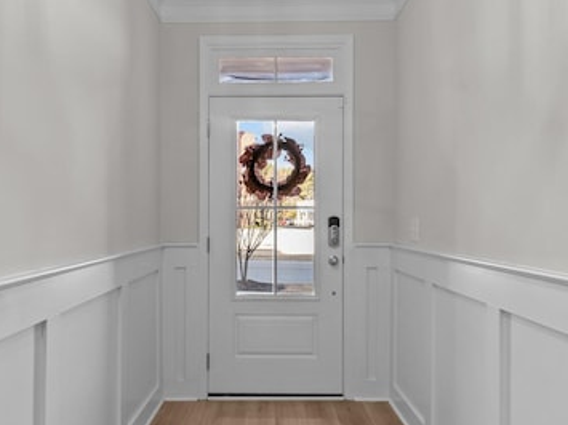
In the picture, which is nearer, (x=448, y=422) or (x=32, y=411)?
(x=32, y=411)

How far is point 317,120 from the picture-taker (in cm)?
404

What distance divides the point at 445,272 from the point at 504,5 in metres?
1.18

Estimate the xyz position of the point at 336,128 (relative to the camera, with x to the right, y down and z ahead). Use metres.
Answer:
(0.34, -0.55, 4.03)

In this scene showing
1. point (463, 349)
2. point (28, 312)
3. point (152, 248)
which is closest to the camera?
point (28, 312)

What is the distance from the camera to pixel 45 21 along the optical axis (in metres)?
1.89

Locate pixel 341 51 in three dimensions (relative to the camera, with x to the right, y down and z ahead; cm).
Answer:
(38, -106, 404)

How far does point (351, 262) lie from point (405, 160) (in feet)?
2.56

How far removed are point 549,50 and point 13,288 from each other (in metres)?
1.61

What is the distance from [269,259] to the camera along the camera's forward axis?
4.05 m

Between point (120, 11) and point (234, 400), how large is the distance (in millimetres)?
2459

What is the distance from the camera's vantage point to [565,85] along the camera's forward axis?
168 cm

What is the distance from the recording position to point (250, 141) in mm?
4042

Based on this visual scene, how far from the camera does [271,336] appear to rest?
4.05 metres

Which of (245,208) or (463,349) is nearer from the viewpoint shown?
(463,349)

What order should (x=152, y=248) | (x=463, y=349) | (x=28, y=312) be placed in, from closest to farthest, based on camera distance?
(x=28, y=312), (x=463, y=349), (x=152, y=248)

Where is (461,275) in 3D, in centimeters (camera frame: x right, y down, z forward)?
(72, 26, 255)

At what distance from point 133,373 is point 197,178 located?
138 centimetres

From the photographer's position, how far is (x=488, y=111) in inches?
90.4

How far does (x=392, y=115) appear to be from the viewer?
13.1ft

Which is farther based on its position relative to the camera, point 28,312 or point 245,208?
point 245,208

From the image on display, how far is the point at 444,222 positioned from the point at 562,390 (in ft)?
4.19

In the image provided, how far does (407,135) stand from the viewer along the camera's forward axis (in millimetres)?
3648
